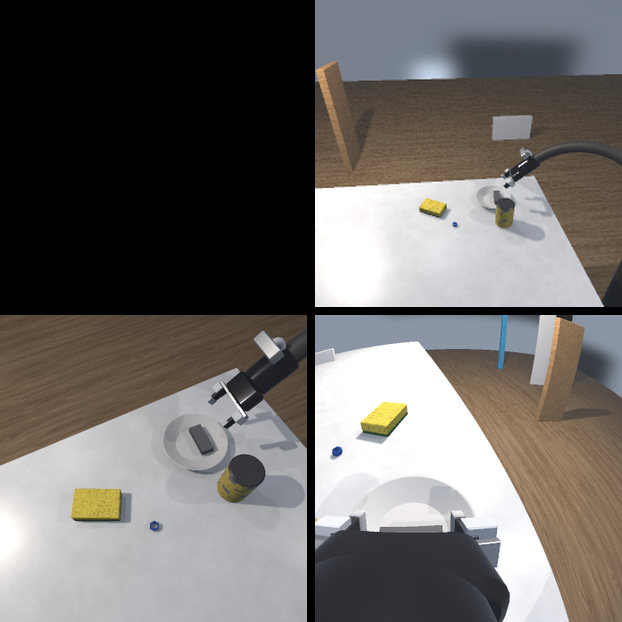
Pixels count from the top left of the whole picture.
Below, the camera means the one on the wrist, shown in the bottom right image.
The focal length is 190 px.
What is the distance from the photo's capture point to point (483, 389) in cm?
213.0

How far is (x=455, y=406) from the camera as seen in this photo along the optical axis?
488 millimetres

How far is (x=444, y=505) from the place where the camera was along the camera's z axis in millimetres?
262

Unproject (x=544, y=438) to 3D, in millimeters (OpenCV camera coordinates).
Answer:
(651, -238, 1539)

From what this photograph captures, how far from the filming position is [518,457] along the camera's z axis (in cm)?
132.5

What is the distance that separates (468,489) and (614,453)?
1.96m

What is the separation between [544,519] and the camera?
3.247 ft

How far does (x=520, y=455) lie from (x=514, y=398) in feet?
3.25

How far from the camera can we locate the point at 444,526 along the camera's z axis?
0.804 ft

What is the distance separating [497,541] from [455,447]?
0.28m

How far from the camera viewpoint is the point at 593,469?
1345mm

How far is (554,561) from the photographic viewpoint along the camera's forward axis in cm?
82.0

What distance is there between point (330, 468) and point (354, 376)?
58.1 centimetres

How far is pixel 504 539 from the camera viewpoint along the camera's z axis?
0.25m

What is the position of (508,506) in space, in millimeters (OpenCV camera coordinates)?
(61, 57, 285)

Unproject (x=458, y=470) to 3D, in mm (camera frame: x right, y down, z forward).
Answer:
(-17, 4, 325)
